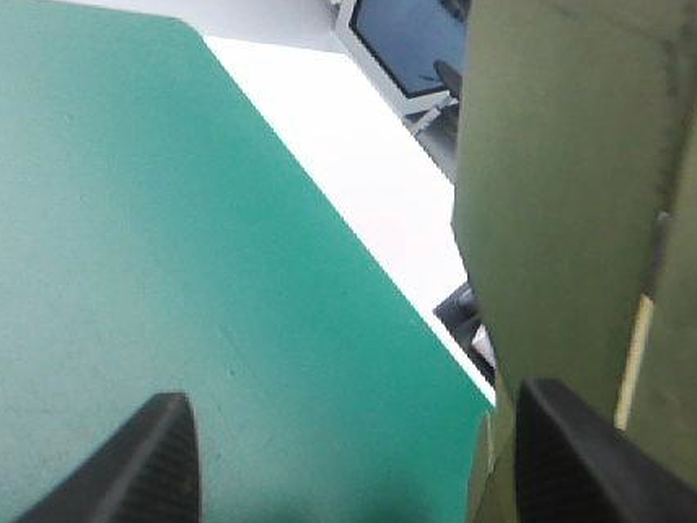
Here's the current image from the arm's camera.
Depth ordering question: the point at (606, 502) in front of the point at (530, 435) relative to the camera?
yes
What's the z-distance of the point at (122, 473) from the camera? Use centimeters.
Approximately 9.2 centimeters.
Check whether the distance from the camera to the point at (569, 507) exceeds 4 centimeters.
yes
How far is the point at (588, 458) from me, looking through this camera? Use centimeters.
Approximately 9.2 centimeters.
I want to know how far the point at (569, 507) is from the point at (606, 502). Use centimeters.
Just about 1.2 centimeters.
